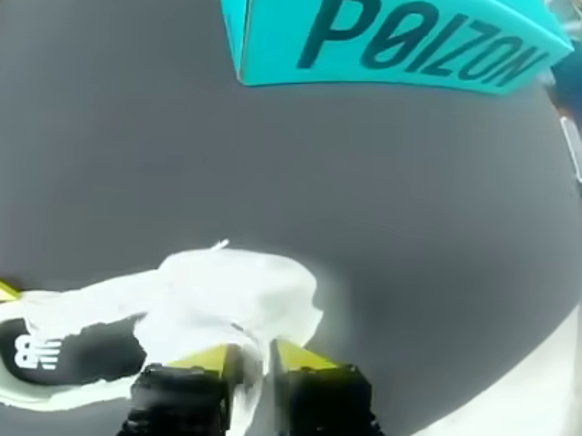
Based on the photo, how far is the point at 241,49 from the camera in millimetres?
217

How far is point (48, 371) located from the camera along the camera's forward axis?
17.3 centimetres

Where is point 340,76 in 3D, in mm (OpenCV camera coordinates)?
(52, -141, 279)

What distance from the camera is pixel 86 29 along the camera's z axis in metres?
0.242

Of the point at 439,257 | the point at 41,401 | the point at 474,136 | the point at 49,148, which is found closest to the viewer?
the point at 41,401

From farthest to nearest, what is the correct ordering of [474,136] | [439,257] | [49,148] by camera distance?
[474,136] → [439,257] → [49,148]

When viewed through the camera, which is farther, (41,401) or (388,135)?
(388,135)

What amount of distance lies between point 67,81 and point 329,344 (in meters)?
0.369

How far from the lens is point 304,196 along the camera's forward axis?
26.7 centimetres

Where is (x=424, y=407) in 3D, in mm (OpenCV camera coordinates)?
(155, 206, 268)

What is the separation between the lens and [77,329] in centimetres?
17.7

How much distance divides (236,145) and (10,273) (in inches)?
10.09

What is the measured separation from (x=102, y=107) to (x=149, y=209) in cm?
11.6

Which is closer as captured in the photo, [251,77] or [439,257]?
[251,77]

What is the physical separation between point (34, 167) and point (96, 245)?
0.361 ft

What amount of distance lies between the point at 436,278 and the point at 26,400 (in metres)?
0.403

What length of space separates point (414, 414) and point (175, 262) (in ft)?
0.964

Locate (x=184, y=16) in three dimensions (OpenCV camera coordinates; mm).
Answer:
(-110, -223, 268)

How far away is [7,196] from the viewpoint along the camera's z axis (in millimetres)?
205

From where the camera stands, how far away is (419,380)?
0.884 ft

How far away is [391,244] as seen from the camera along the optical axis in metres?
0.280

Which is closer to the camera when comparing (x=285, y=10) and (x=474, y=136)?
(x=285, y=10)

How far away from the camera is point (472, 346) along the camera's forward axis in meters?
0.289
